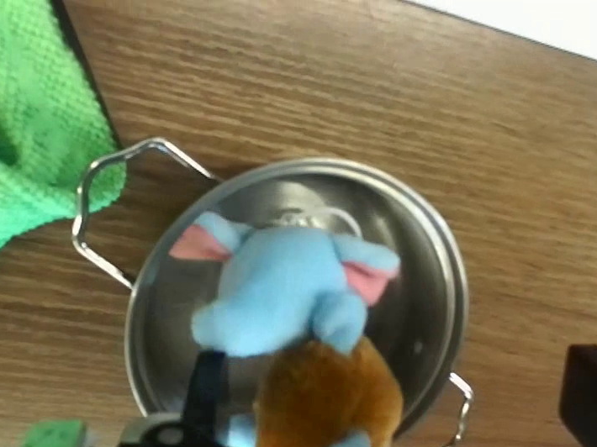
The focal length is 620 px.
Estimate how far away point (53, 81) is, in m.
0.158
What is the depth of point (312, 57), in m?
0.184
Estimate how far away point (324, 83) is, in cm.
18.7
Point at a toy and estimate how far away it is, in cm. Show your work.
Position in the image: (307, 276)
Endpoints: (270, 352), (289, 226)
Apparent size = sqrt((289 - 270)^2 + (352 - 226)^2) = 127 px
Physical size: about 3.6 cm
Depth = focal length * physical size / apparent size = 620 * 3.6 / 127 = 17.6 cm
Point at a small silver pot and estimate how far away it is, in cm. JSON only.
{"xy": [415, 326], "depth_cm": 20.6}
